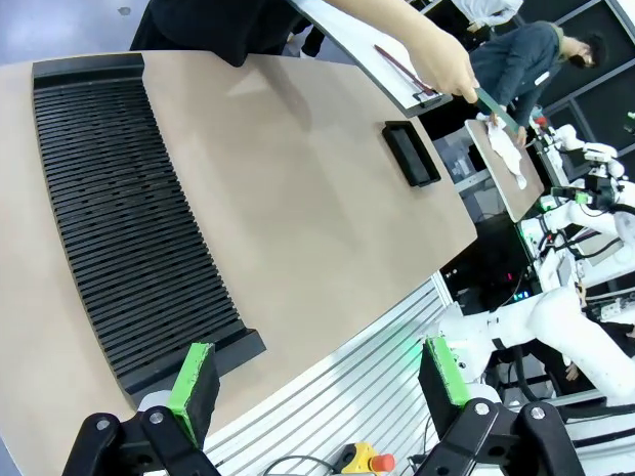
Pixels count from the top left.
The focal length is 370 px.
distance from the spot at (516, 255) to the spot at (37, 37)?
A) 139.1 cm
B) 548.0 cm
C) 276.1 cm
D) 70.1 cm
C
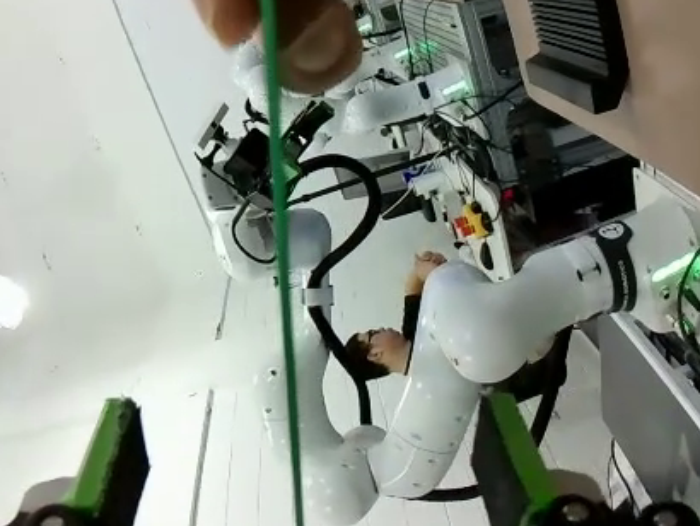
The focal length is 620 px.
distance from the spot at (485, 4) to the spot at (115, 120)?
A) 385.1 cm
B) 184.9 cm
A
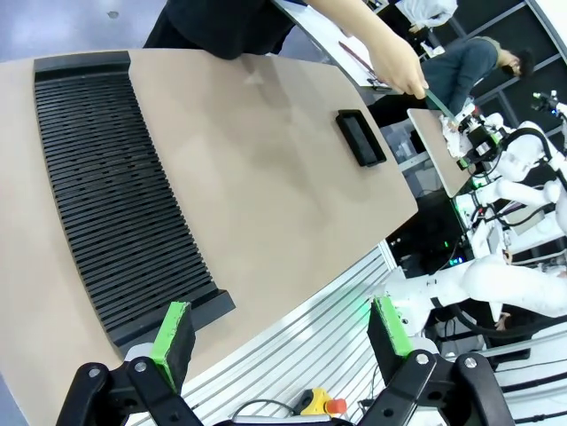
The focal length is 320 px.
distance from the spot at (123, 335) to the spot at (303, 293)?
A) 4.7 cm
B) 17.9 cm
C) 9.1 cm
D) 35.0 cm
D
